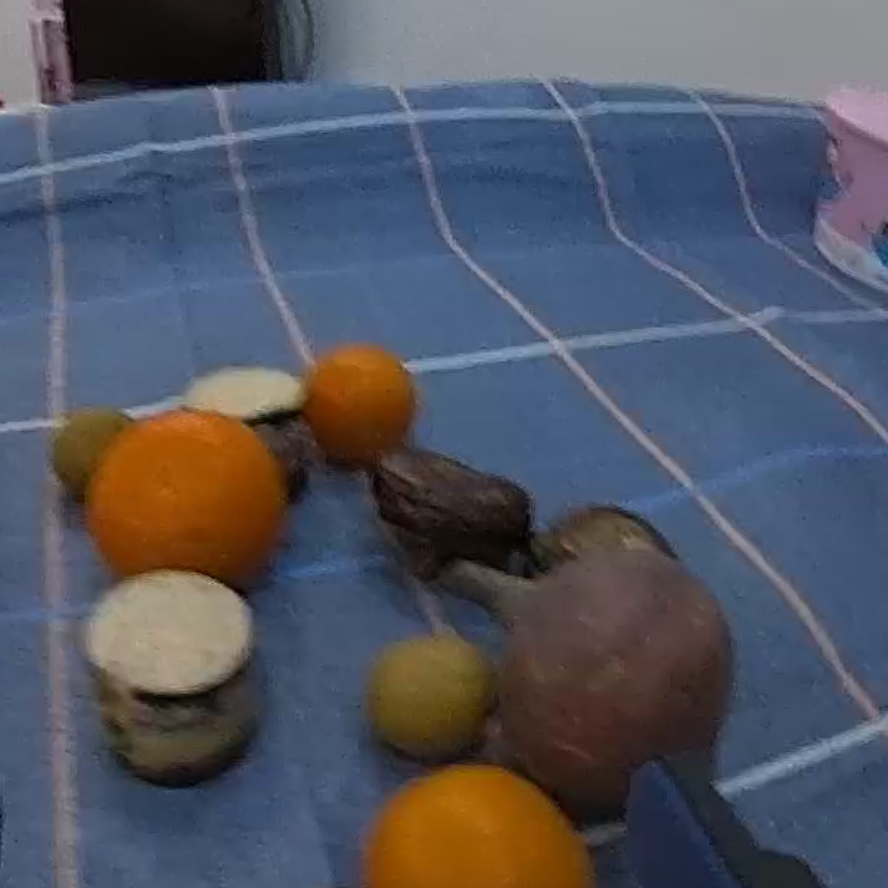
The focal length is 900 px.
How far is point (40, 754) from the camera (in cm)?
18.0
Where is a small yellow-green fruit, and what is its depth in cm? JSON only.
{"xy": [431, 694], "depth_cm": 16.7}
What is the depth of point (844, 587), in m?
0.208
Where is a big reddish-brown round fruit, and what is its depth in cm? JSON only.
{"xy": [609, 679], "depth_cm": 14.0}
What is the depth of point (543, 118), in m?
0.417
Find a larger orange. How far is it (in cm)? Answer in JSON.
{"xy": [185, 497], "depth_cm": 19.9}
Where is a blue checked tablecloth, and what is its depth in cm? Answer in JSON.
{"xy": [484, 281], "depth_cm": 36.3}
